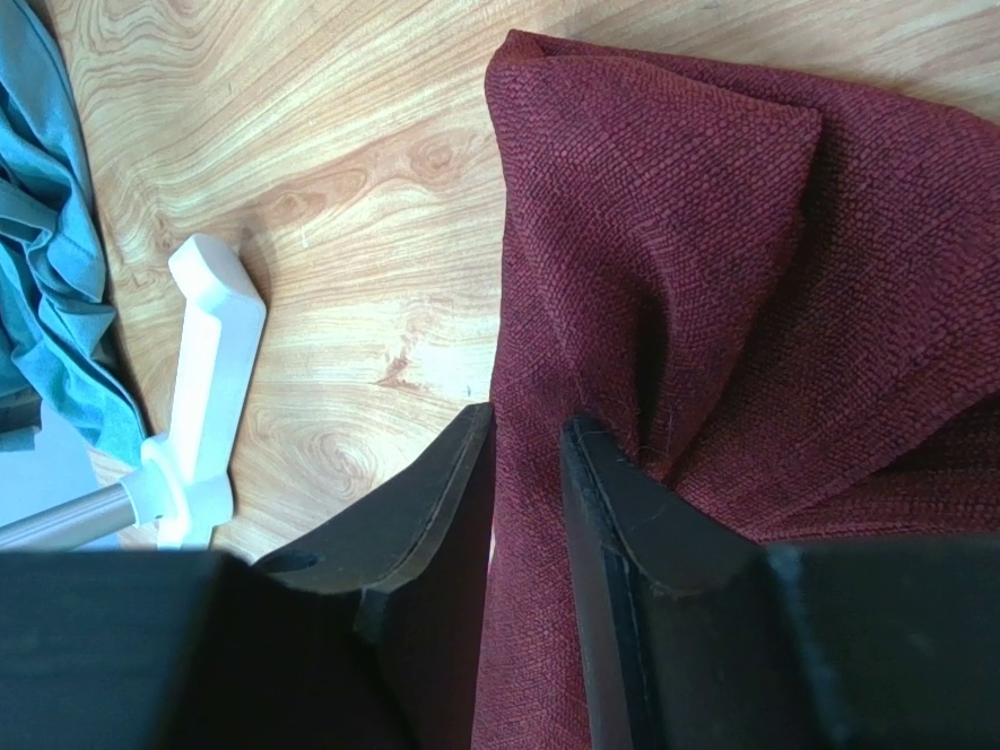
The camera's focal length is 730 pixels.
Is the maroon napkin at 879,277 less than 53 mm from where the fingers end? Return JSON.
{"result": false}

